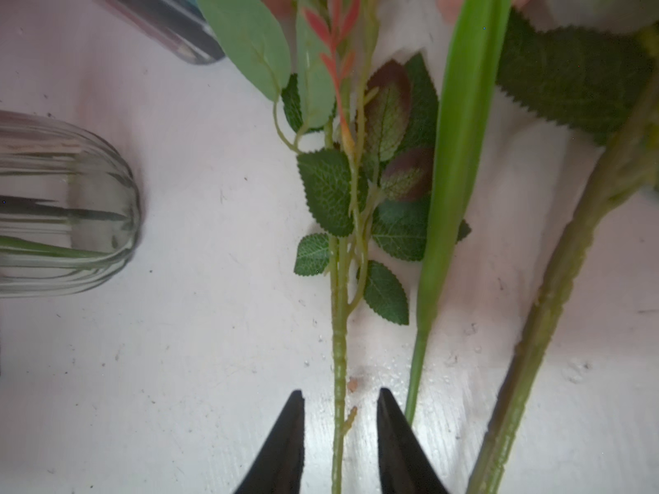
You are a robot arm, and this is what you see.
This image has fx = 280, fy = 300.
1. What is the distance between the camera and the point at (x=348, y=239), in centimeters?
12.3 cm
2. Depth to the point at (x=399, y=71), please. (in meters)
0.113 m
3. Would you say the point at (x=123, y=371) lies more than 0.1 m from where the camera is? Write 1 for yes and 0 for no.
1
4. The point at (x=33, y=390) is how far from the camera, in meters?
0.272 m
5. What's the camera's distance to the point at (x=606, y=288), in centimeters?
9.9 cm
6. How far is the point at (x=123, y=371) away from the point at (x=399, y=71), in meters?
0.263 m
